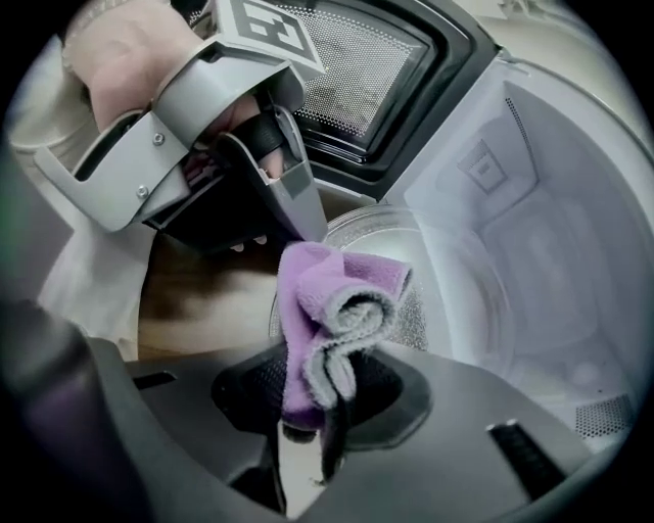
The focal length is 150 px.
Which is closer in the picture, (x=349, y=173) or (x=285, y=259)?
(x=285, y=259)

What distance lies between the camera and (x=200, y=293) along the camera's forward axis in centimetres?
10.7

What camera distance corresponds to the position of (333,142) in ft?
0.504

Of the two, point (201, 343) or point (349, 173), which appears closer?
point (201, 343)

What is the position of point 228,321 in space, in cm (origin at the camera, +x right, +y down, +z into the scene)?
(-8.0, 4.9, 10.8)

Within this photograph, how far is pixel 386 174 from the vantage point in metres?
0.170

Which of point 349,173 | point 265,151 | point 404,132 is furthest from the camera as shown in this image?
point 349,173

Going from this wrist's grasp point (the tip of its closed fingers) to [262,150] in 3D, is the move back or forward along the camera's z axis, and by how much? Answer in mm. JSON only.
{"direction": "back", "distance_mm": 43}

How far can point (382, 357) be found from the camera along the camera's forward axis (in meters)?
0.070

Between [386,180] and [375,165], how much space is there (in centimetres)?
2.6

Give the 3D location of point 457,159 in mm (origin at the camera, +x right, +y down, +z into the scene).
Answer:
(180, -139, 153)

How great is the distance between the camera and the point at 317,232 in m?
0.125

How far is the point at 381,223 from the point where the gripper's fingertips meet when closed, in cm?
12.3

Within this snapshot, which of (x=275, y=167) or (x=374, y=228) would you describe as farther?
(x=374, y=228)

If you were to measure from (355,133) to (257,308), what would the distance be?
20.5 centimetres

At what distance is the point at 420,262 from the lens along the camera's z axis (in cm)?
15.2

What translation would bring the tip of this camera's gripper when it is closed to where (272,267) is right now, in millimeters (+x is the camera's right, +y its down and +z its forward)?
(-43, -47, 31)

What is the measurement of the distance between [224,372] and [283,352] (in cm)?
3.4

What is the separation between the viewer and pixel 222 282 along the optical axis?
117 millimetres

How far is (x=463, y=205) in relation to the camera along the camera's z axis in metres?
0.217

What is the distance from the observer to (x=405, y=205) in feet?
0.592

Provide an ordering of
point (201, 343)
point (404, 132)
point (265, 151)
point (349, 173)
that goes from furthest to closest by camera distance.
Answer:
point (349, 173) → point (404, 132) → point (201, 343) → point (265, 151)

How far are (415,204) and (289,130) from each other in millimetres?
184

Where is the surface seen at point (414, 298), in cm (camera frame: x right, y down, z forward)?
(9.1, 4.0, 14.7)

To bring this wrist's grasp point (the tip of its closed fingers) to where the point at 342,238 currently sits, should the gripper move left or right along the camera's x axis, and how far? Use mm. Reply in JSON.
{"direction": "right", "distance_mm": 22}

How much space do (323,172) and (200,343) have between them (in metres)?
0.218

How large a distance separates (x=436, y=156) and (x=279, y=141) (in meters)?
0.169
